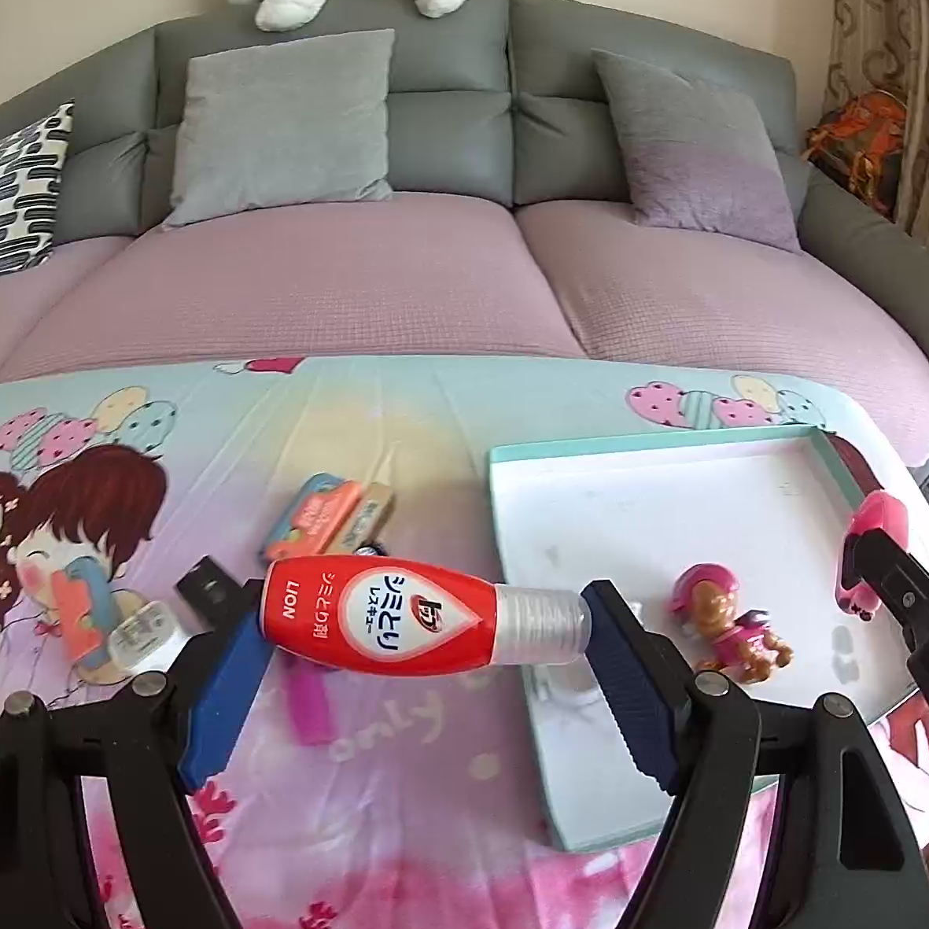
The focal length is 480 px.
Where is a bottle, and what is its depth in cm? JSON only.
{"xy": [363, 613], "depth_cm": 9.5}
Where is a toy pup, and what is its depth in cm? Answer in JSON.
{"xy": [748, 649], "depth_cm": 19.7}
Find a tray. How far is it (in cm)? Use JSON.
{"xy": [630, 510], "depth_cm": 29.4}
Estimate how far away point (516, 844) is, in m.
0.170
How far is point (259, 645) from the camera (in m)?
0.093
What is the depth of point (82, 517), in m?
0.285
